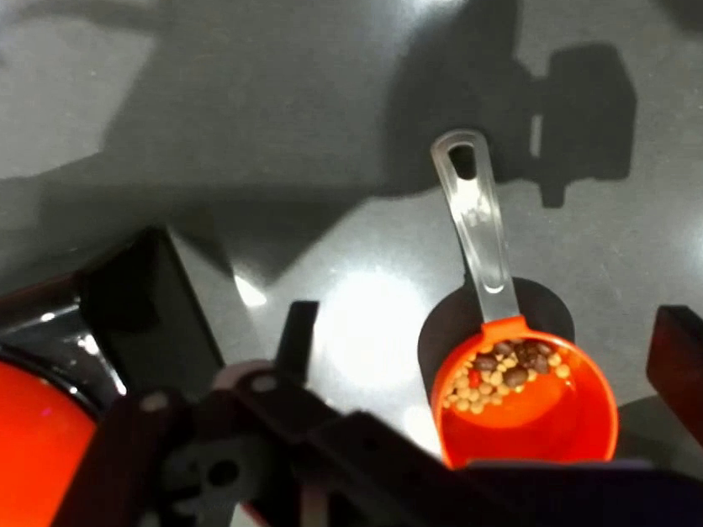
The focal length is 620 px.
### Checking: how far is the surface at x=454, y=508 from the surface at x=32, y=102? Answer in a sentence.
The distance separating the surface at x=454, y=508 and the surface at x=32, y=102 is roughly 21.4 centimetres.

### What depth would a depth sensor at the camera report for the surface at x=454, y=508? Answer in a sentence.
The surface at x=454, y=508 has a depth from the camera of 7.6 centimetres.

### Guess how far the surface at x=216, y=239 is from the lens. Answer in a sentence.
The distance between the lens and the surface at x=216, y=239 is 23.5 centimetres.

### Work out how far the surface at x=32, y=102 is from the camera's viewpoint. Answer in a sentence.
The surface at x=32, y=102 lies at roughly 22.4 centimetres from the camera.

### how far apart the surface at x=324, y=328 and the surface at x=285, y=172
Answer in a sentence.
The surface at x=324, y=328 and the surface at x=285, y=172 are 6.2 centimetres apart.

### Based on this photo, what's the distance between the surface at x=451, y=107 and the surface at x=145, y=94? Answer in a sentence.
The distance from the surface at x=451, y=107 to the surface at x=145, y=94 is 11.0 centimetres.

### What's the distance to the surface at x=451, y=107 from the camera position? Answer in a sentence.
Relative to the camera, the surface at x=451, y=107 sits at a depth of 22.4 centimetres.

### What distance separates the surface at x=285, y=172 from the camera? Answer in a sentence.
From the lens, the surface at x=285, y=172 is about 23.0 centimetres away.

